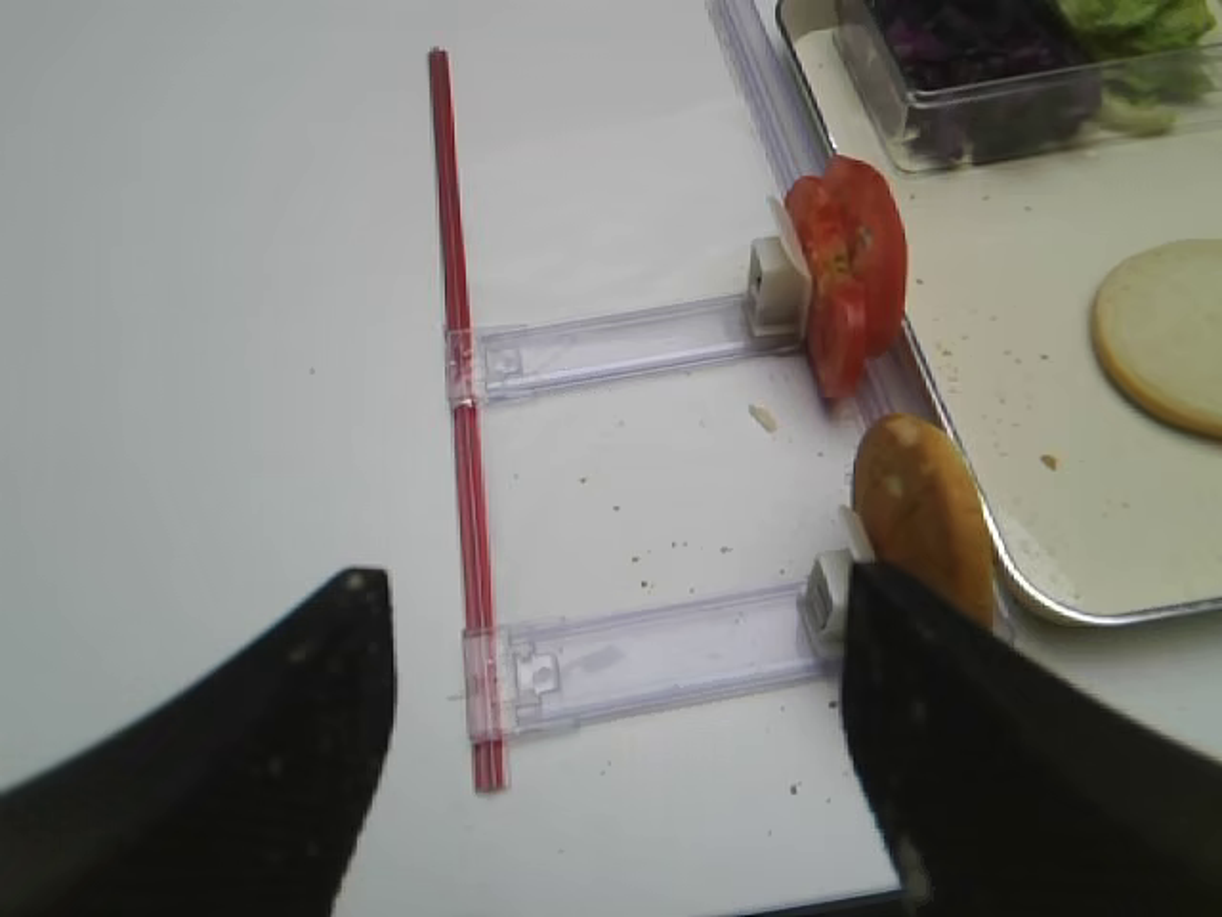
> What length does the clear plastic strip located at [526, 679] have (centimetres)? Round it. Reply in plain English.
I make the clear plastic strip located at [526, 679] about 12cm.
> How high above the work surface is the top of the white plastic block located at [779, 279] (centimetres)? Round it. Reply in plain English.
It reaches 5cm.
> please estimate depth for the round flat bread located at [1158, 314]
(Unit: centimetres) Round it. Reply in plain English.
The depth is 39cm.
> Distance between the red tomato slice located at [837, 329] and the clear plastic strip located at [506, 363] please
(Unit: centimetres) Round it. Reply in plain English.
Somewhere around 14cm.
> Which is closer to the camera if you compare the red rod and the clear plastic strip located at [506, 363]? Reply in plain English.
The red rod is nearer the lens.
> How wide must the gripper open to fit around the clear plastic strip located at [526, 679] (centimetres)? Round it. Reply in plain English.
roughly 3cm
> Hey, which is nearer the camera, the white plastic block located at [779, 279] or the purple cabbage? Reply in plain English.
Closer: the white plastic block
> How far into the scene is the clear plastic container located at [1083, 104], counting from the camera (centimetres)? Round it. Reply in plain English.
Somewhere near 43cm.
